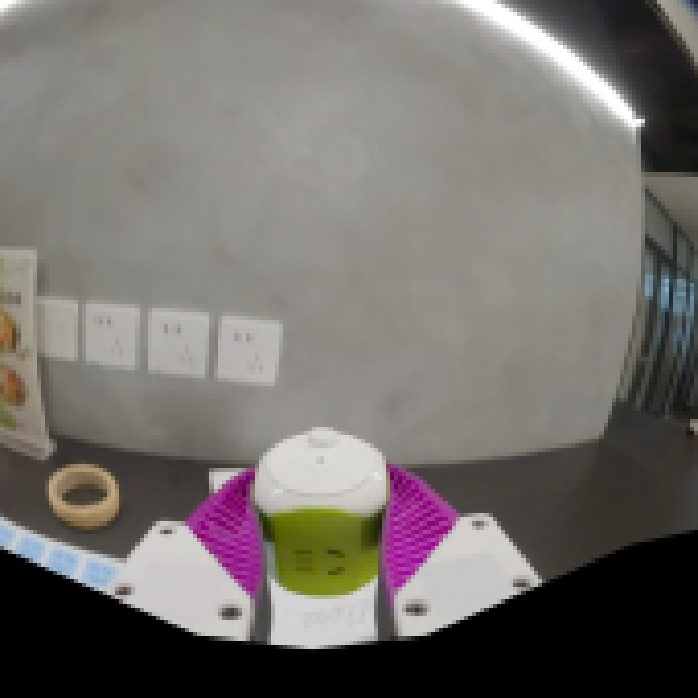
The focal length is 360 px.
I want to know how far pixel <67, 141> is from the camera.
32.9 cm
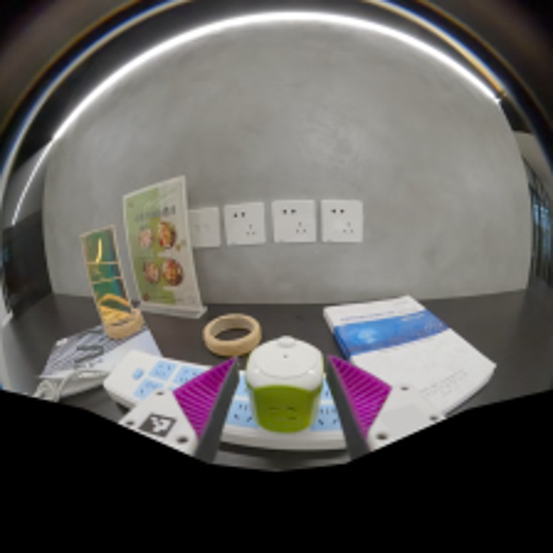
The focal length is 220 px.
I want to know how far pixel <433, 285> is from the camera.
44.0 cm
